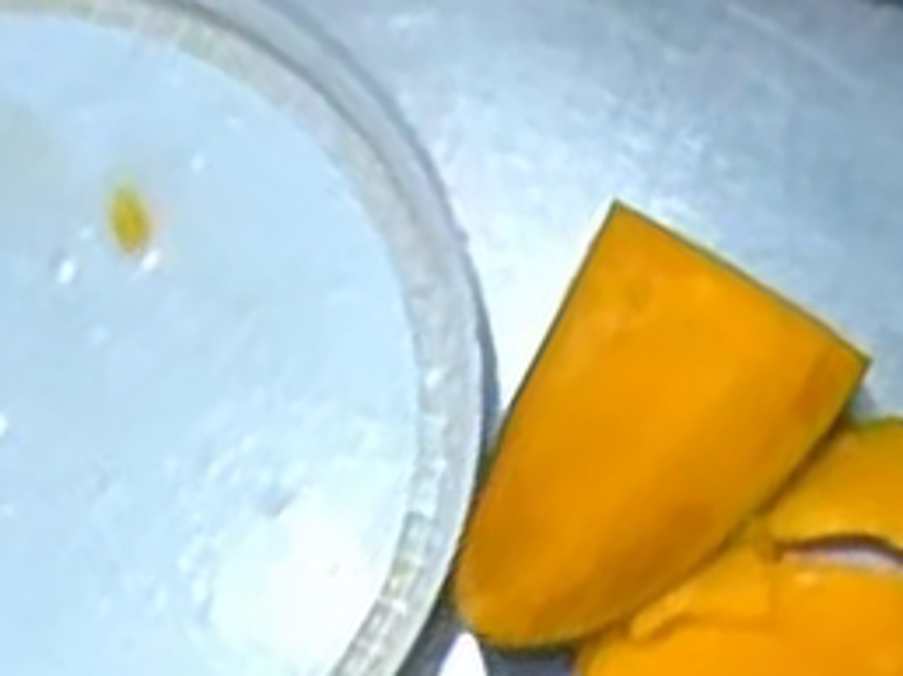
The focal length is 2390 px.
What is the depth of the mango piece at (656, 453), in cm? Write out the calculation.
Edge pixels: (722, 258), (502, 651)
Physical size ~ 8.8 cm
Apparent size = sqrt((722 - 502)**2 + (651 - 258)**2) = 450 px
Distance = focal length * physical size / apparent size = 2390 * 8.8 / 450 = 46.7 cm
